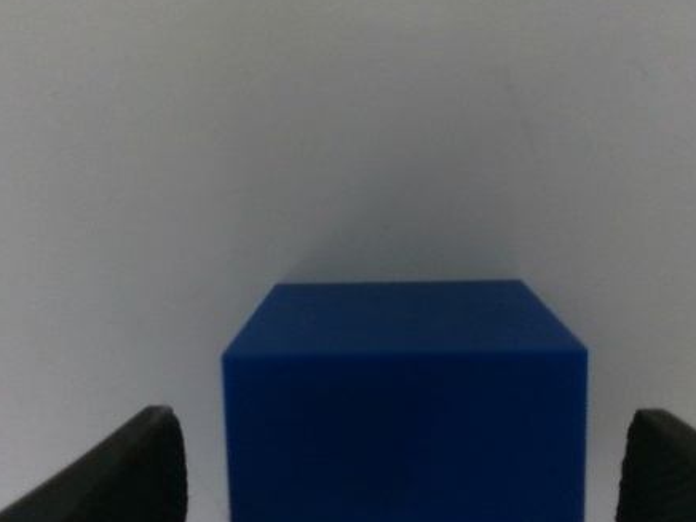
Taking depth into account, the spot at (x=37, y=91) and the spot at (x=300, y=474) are 10.5 cm apart.
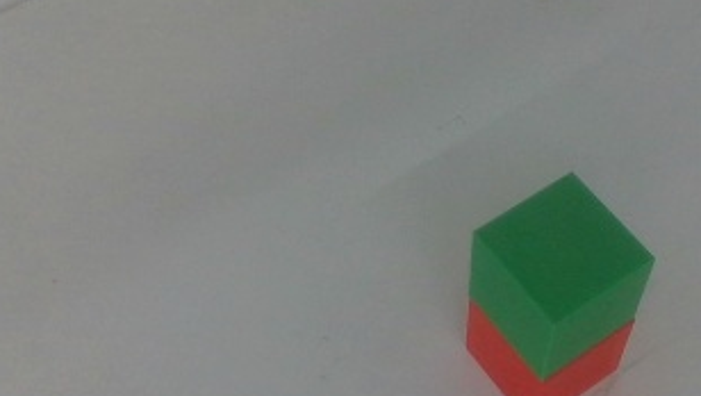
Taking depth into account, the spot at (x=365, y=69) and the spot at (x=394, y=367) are 20.7 cm apart.
